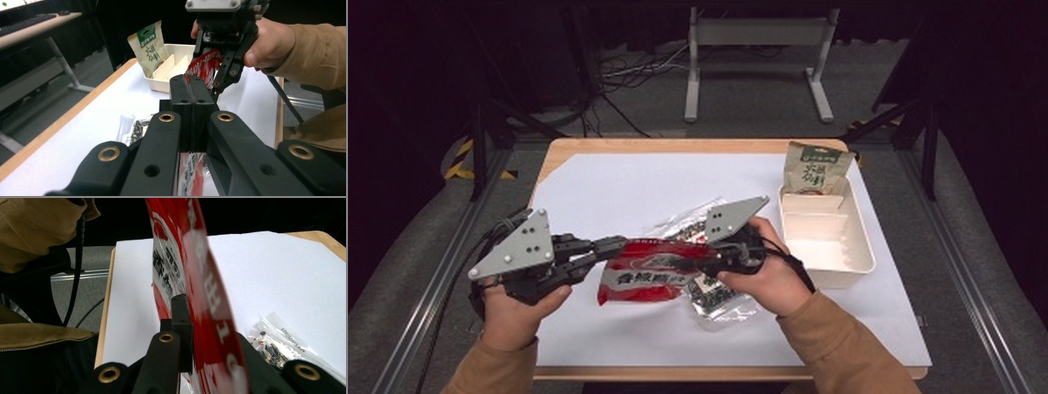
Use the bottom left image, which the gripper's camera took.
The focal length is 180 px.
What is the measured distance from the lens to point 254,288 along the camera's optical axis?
33.7cm

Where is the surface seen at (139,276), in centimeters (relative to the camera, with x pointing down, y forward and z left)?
(-4.0, 35.7, 6.8)

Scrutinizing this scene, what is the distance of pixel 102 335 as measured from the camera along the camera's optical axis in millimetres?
282

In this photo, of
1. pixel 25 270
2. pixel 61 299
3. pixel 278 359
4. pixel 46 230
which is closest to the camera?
pixel 278 359

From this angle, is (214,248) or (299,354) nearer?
(299,354)

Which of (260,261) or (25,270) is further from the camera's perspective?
(260,261)

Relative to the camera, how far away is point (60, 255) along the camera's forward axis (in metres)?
0.38

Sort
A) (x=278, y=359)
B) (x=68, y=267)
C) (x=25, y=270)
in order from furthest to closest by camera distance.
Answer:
(x=68, y=267)
(x=25, y=270)
(x=278, y=359)

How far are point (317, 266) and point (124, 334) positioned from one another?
0.42m

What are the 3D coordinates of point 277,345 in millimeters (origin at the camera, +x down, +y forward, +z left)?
(70, 251, -150)

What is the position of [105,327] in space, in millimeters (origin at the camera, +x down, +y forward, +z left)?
(51, 290, 110)

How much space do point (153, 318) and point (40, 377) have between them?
0.20 metres

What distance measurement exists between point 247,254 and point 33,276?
0.45 metres

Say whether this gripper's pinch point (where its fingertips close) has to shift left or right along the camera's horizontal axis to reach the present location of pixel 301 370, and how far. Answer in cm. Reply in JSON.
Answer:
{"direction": "right", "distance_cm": 3.2}

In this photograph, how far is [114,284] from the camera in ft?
1.13

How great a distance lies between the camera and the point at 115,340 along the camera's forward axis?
269mm

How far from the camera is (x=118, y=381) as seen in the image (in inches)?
2.13

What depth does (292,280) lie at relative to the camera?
1.158 ft

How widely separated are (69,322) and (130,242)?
85.3cm

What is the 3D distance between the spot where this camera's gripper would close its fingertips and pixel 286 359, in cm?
20.7

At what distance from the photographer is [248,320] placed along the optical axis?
0.29 metres

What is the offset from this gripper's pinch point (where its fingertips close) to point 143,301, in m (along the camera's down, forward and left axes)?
(0.003, 0.204, 0.060)

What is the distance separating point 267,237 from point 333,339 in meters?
0.28

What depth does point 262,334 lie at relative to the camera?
0.26 metres

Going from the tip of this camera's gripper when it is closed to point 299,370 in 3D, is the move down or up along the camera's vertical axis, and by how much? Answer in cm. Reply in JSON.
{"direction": "down", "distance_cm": 1.7}

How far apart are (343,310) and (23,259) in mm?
568

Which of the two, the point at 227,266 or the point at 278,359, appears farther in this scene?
the point at 227,266
